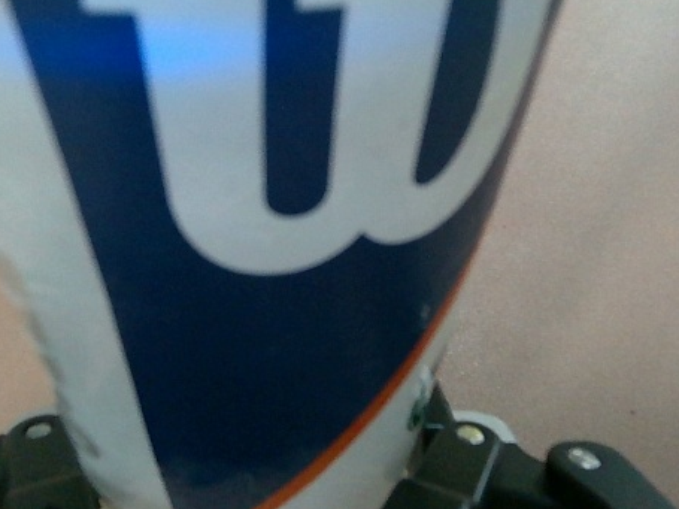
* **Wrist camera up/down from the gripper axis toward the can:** up
